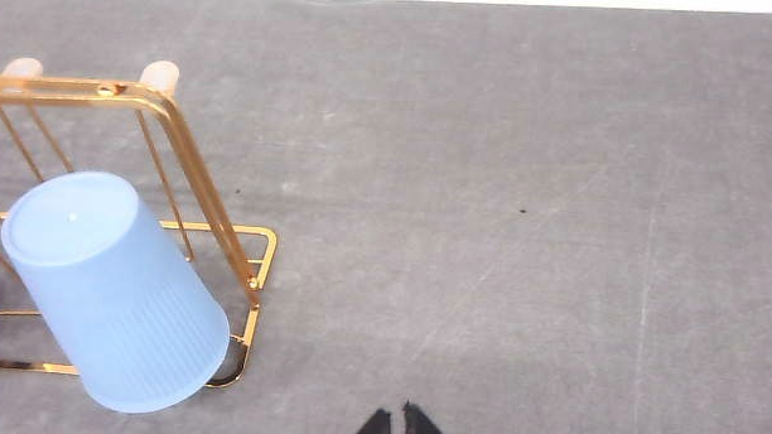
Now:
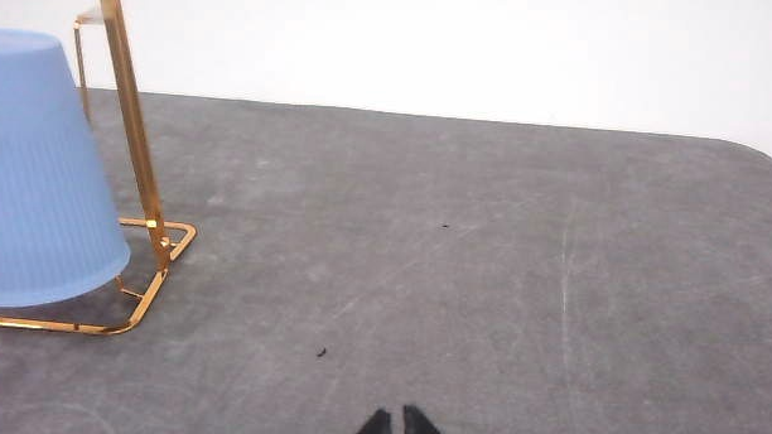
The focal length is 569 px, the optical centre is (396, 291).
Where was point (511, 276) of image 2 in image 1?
[589, 290]
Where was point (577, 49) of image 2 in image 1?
out of view
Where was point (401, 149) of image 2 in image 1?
[476, 75]
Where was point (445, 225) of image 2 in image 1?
[523, 209]
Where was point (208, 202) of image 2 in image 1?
[282, 190]
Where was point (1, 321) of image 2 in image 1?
hidden
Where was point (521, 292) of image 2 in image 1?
[598, 313]
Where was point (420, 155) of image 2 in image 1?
[498, 86]
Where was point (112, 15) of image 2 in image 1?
[177, 133]
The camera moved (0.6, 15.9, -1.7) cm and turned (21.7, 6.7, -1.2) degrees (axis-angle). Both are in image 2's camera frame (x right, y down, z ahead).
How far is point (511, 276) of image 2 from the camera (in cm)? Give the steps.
Match in image 1: (589, 290)
Lens distortion: small
With the camera's turn undone = (589, 290) rotated by (-21.7, -6.7, 1.2) degrees = (526, 516)
Shift in y = 516 − 276 = 240 px
Pixels from centre = 516 − 291 = 225 px
Depth = (focal length × move down − pixels from centre × move ahead) ÷ shift = (569 × 15.9 − 225 × (-1.7)) ÷ 240 = (9047.1 − (-382.5)) ÷ 240 = 9429.6 ÷ 240 = 39.3 cm
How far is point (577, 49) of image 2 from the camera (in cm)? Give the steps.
Match in image 1: out of view, so can't triangulate
Depth by eye ≈ 63.6 cm
